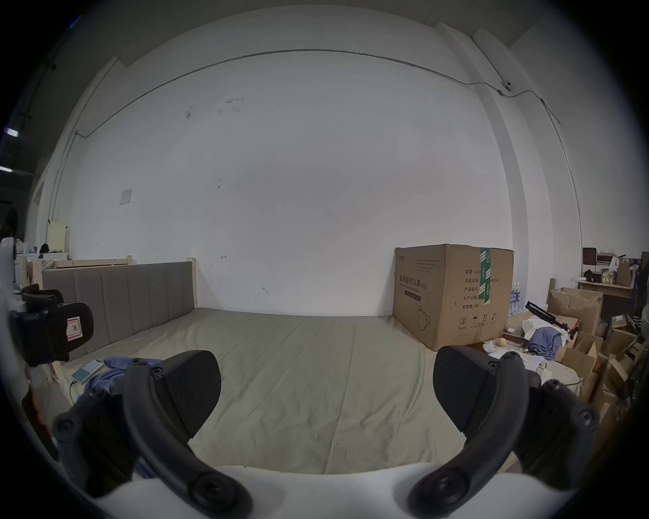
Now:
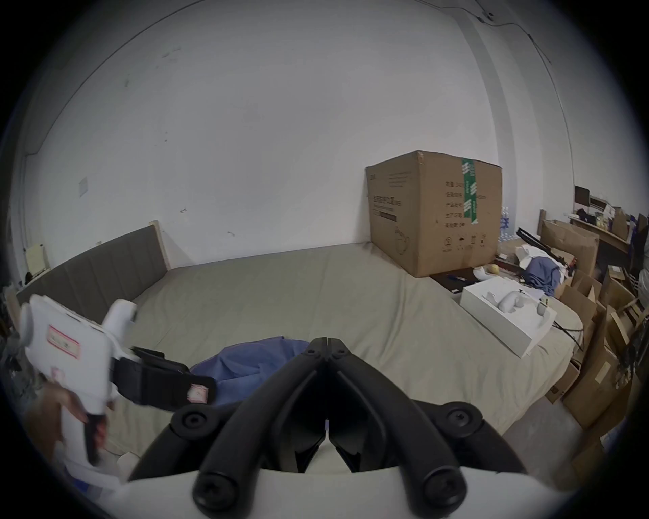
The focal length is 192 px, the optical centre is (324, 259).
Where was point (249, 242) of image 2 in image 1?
[281, 301]
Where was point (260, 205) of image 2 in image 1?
[298, 270]
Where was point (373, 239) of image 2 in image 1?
[394, 314]
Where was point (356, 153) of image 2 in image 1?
[388, 235]
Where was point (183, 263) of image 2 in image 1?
[212, 305]
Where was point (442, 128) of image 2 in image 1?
[464, 212]
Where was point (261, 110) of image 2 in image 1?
[310, 182]
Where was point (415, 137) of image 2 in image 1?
[440, 222]
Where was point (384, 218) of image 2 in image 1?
[408, 297]
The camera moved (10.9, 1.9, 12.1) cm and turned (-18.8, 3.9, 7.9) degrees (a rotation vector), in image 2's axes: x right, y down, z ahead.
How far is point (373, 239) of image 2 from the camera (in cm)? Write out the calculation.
Same point in image 1: (394, 314)
Lens distortion: small
Corrected for the turn = (394, 314) rotated by (18.8, -3.9, -7.9) degrees = (380, 241)
Shift in x = 380 - 373 = 7 px, too small to triangulate
Depth ≈ 120.9 cm
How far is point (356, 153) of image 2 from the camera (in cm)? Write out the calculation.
Same point in image 1: (388, 235)
Lens distortion: too large to triangulate
Depth ≈ 106.5 cm
